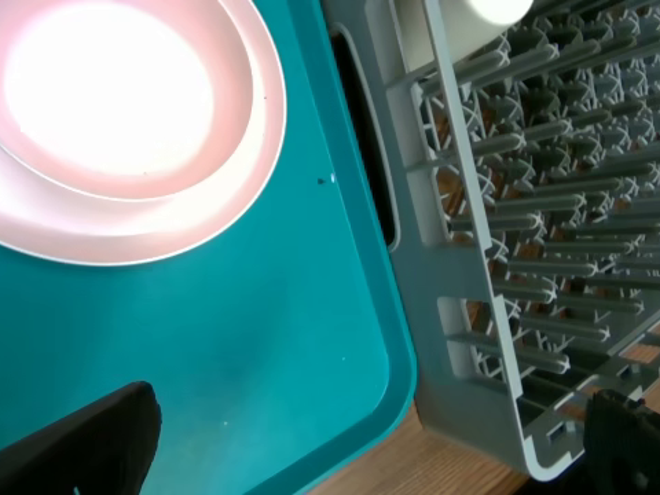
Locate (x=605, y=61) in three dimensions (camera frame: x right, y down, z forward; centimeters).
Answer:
(27.4, -18.6, 41.6)

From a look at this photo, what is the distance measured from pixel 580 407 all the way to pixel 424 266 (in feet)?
0.579

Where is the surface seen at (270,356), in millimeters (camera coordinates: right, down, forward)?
(-38, 71, 296)

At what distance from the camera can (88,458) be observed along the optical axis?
77 millimetres

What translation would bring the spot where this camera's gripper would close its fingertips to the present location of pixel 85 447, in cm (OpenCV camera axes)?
(-4.8, -0.1, -1.9)

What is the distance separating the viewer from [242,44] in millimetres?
270

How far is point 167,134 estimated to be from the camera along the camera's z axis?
265 millimetres

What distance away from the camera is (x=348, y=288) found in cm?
32.2

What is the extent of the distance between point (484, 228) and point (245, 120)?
0.156m

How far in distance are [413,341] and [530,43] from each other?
0.279 metres

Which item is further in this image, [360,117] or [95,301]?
[360,117]

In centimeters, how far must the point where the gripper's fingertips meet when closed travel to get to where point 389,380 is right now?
25.4

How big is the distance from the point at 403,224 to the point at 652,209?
32.4 centimetres

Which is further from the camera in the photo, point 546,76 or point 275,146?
point 546,76

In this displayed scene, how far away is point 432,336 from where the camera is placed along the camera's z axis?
31.1 cm

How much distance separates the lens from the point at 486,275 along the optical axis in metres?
0.251

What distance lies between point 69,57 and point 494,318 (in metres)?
0.271

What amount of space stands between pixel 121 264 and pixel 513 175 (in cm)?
30.2

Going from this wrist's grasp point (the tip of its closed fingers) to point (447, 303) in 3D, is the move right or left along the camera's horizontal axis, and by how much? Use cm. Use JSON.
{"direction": "right", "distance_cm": 7.0}

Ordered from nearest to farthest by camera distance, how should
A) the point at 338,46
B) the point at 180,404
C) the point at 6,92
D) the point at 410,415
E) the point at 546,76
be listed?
the point at 6,92 → the point at 180,404 → the point at 338,46 → the point at 410,415 → the point at 546,76

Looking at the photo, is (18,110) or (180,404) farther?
(180,404)

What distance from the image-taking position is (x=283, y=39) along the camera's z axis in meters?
0.298

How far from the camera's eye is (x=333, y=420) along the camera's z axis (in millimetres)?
317

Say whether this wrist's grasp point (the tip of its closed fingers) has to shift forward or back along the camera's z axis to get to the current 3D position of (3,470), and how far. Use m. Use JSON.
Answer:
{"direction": "back", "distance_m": 0.032}

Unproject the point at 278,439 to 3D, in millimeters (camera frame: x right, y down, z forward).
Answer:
(-33, 127, 299)

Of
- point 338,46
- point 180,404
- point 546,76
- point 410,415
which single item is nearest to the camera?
point 180,404

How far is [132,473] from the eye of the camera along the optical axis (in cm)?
9.0
